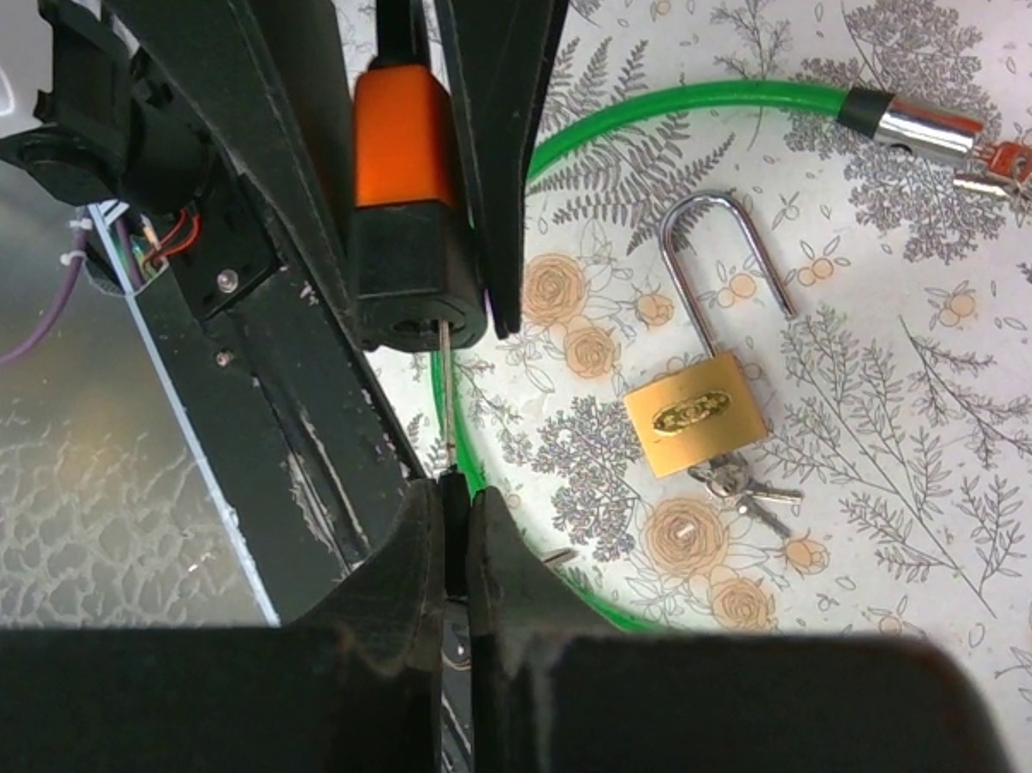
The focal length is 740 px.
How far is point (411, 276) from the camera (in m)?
0.12
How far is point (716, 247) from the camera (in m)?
0.37
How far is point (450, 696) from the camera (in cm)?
9.5
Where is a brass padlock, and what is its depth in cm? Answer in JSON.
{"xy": [697, 419], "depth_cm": 35.4}
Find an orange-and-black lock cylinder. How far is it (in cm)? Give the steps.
Location: (411, 235)
Endpoints: (386, 56), (426, 351)
Span in pixels = √((426 − 386)² + (351 − 56)²) = 298 px
Physical span ≈ 5.2 cm
Distance from the camera = focal length × physical span ÷ span in pixels = 740 × 5.2 ÷ 298 = 12.9 cm
